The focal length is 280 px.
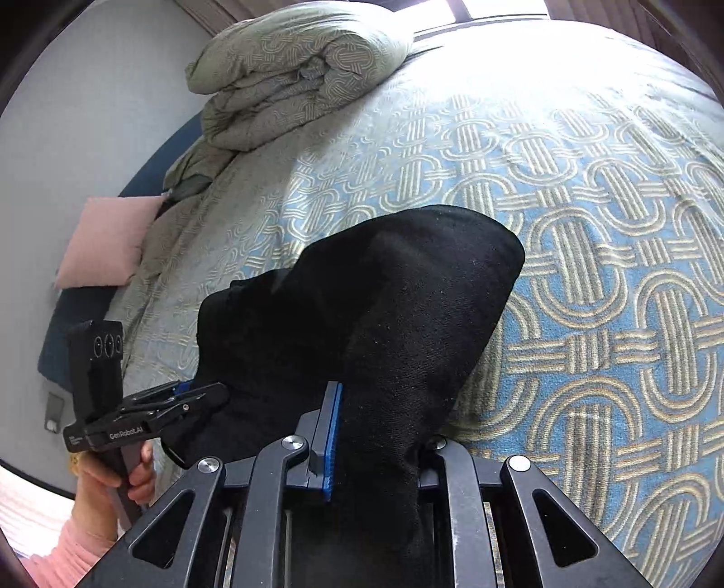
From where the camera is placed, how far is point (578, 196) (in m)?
0.15

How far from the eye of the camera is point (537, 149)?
186 mm

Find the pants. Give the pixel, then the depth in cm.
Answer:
(407, 308), 12.1 cm

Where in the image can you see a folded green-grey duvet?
(294, 68)

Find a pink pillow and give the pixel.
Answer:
[109,240]

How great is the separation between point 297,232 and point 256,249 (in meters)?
0.09

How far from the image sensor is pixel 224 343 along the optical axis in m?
0.24

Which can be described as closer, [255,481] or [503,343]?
[255,481]

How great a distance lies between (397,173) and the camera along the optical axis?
26.7 cm

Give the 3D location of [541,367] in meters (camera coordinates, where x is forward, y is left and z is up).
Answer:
(0.124, -0.094, -0.027)

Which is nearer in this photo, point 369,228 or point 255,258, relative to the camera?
point 369,228

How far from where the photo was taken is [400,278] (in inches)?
5.19

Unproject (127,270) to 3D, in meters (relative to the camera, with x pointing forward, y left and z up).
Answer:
(0.673, 0.782, 0.152)

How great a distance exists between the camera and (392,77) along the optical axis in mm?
517

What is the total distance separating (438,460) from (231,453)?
0.17 m

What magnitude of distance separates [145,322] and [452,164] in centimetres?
71.2

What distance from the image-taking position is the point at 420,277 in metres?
0.12

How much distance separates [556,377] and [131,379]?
28.06 inches

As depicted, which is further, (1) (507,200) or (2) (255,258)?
(2) (255,258)

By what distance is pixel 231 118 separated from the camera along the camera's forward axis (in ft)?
2.30
